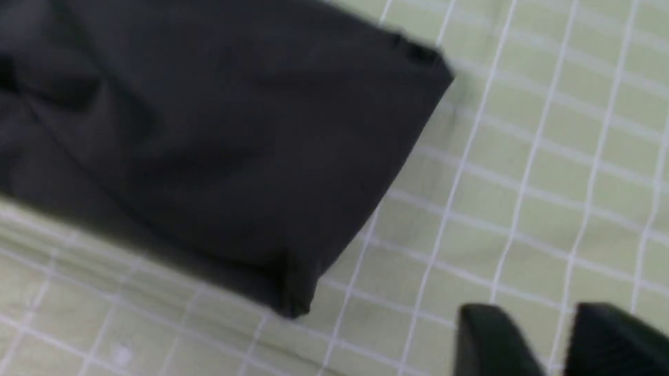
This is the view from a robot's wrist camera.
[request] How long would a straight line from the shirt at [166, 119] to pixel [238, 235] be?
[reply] 9.4 centimeters.
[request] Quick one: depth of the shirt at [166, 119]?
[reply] 42.2 centimeters.
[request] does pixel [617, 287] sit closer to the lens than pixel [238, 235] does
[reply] No.
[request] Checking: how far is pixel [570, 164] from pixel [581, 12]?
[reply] 13.9 centimeters.
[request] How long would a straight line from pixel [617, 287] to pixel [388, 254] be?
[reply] 17.1 centimeters.
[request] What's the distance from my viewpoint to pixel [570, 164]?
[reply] 50.0 centimeters.
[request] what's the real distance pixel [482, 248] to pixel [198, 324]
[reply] 21.2 centimeters.
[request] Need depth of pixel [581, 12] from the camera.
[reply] 54.2 centimeters.
